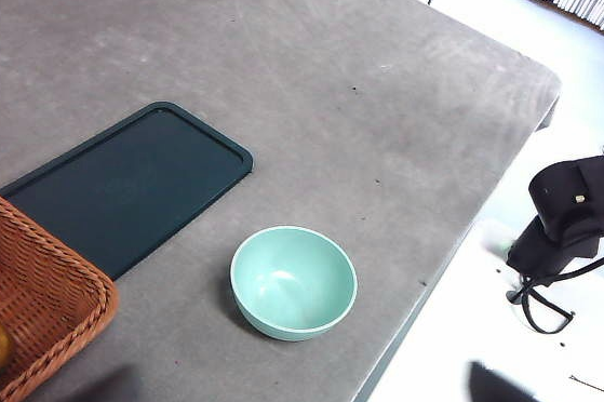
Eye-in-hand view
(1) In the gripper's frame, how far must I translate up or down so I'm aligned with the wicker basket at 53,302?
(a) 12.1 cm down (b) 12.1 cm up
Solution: a
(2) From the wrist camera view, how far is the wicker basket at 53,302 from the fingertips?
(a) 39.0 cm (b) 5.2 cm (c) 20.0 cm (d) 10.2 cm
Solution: a
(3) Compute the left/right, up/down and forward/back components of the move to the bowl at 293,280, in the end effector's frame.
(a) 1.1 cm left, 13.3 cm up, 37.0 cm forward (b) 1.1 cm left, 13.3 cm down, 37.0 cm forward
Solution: b
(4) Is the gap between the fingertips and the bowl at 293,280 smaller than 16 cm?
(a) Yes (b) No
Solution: b
